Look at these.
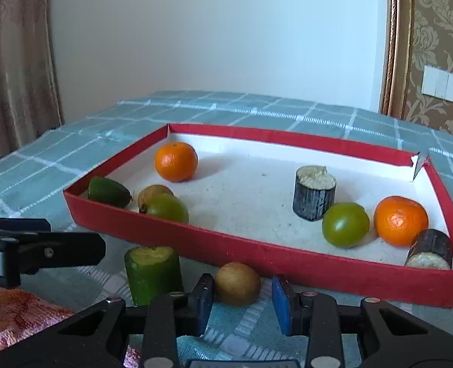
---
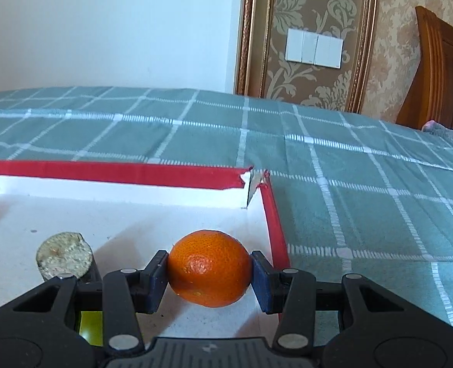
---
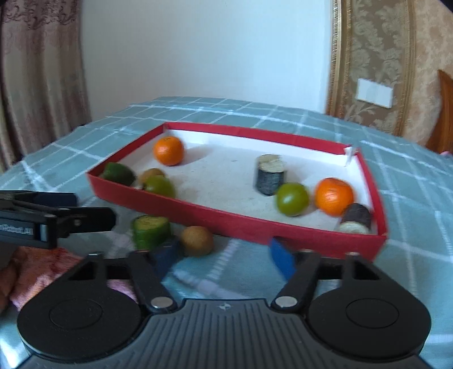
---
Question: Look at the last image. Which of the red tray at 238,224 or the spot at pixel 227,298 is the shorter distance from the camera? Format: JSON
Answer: {"answer": "spot at pixel 227,298"}

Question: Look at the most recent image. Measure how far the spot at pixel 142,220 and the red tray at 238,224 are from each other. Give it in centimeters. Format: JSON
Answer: {"answer_cm": 7.3}

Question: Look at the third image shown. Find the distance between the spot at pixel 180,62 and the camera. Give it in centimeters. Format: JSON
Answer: {"answer_cm": 80.8}

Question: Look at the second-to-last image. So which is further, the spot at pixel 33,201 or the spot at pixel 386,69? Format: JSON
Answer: {"answer": "spot at pixel 386,69"}

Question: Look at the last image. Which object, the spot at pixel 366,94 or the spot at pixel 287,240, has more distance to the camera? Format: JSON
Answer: {"answer": "spot at pixel 366,94"}

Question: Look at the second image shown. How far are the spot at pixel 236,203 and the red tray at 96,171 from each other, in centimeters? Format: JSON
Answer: {"answer_cm": 11.8}

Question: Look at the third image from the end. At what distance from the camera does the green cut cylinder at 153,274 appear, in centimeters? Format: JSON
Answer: {"answer_cm": 12.6}

